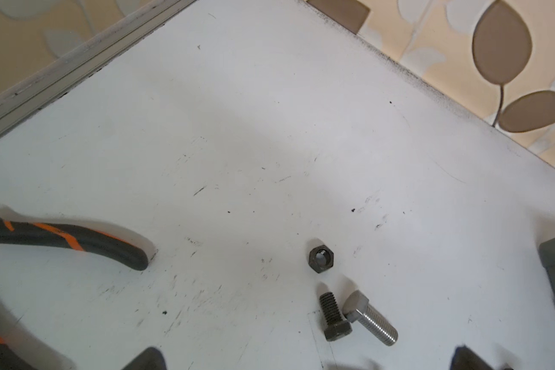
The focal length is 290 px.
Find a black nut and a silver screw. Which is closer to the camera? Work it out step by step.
Black nut: at (320, 259), depth ≈ 26.5 cm
Silver screw: at (357, 309), depth ≈ 23.6 cm
Comparison: 23.6 < 26.5
Answer: silver screw
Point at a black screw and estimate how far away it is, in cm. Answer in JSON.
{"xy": [337, 328], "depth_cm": 22.7}
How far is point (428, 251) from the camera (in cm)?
31.4
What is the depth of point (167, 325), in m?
0.21
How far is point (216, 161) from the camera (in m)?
0.28
